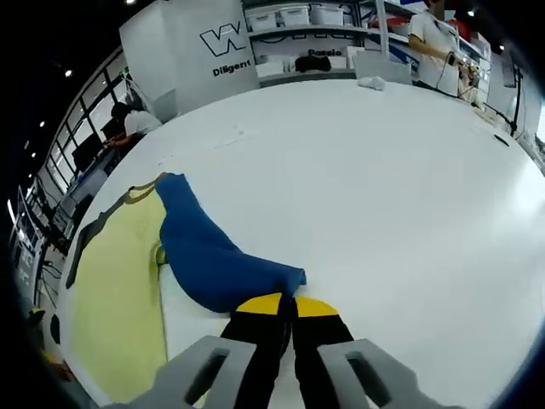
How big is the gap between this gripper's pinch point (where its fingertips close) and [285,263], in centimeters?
3.5

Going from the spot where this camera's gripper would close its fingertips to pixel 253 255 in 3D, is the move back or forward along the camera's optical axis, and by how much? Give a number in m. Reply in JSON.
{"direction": "forward", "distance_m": 0.044}

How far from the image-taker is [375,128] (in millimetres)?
300

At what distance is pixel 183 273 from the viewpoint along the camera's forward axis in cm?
15.3

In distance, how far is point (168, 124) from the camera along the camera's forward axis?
72.6 cm

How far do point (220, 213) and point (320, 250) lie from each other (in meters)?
0.130

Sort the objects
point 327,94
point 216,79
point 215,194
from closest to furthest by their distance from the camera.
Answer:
point 215,194 → point 327,94 → point 216,79

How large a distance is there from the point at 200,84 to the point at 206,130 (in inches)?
86.61

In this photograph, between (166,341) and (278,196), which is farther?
(278,196)

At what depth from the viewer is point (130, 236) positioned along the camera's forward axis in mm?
219

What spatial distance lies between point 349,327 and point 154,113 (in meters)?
2.483

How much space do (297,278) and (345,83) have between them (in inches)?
34.47

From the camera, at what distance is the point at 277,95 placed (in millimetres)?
577

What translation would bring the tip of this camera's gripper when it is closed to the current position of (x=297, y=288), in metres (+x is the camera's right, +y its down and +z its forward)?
(0.000, 0.002, 0.002)

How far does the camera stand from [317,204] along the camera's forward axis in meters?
0.199

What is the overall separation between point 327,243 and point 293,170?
122 mm

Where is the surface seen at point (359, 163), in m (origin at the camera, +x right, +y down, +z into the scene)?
(0.111, -0.072, 0.234)

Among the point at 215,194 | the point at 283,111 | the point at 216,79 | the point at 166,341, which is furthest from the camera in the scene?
the point at 216,79

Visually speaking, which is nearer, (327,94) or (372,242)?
(372,242)

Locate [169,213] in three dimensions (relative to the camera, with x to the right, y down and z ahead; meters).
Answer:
(-0.162, 0.000, 0.219)

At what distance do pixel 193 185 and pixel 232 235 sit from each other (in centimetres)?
14.3

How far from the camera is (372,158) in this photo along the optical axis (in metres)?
0.237

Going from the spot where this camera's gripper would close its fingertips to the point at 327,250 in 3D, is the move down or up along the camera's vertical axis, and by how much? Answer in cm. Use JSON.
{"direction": "up", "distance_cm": 2.1}

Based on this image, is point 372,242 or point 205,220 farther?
point 205,220

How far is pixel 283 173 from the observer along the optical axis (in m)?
0.245

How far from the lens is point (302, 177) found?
232 millimetres

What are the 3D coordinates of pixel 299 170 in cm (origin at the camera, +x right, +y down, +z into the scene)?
(2.3, -5.9, 24.3)
